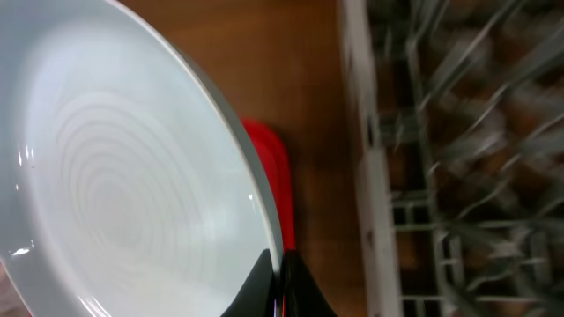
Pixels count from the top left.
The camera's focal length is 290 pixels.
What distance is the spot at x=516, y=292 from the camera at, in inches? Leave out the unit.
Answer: 8
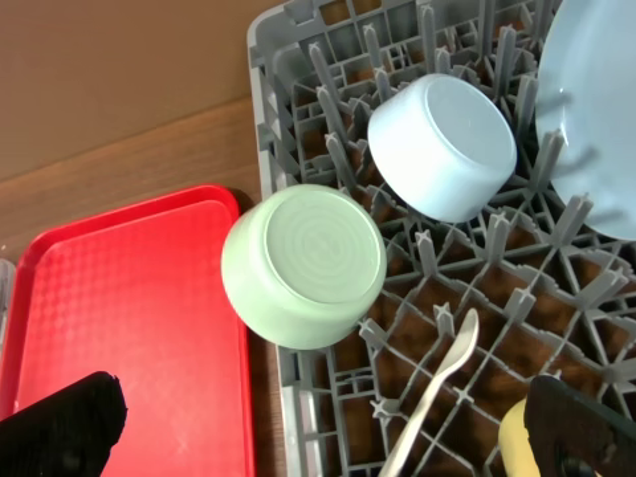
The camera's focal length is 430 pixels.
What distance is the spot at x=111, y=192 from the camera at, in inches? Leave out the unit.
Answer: 21
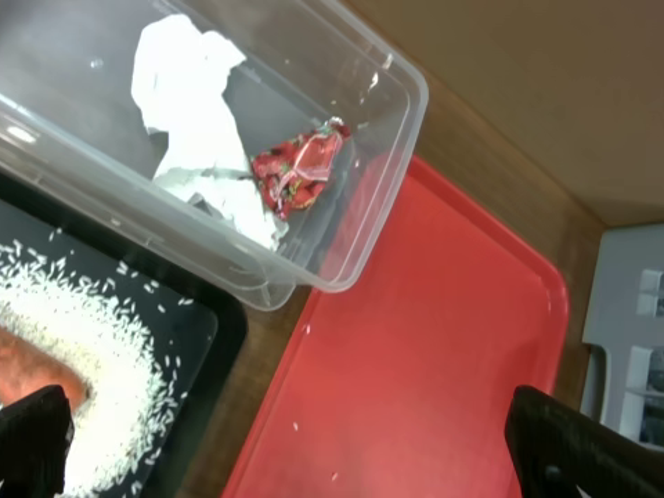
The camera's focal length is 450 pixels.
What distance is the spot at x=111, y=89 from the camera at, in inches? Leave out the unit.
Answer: 13
